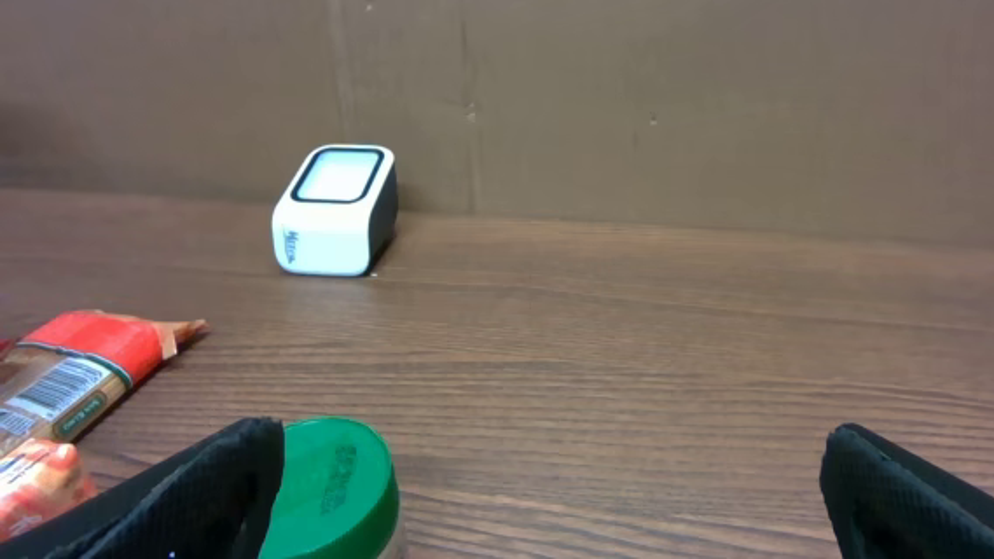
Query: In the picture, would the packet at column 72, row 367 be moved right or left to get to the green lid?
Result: Right.
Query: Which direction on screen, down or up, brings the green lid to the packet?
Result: Up.
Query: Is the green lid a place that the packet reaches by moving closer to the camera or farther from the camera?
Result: Closer.
